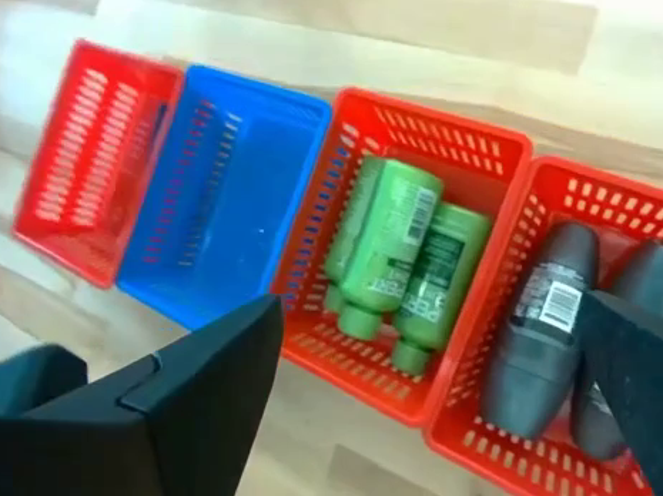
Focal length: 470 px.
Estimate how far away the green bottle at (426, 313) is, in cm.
26.6
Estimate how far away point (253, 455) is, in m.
0.321
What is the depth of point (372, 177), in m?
0.278
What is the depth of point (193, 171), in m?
0.320
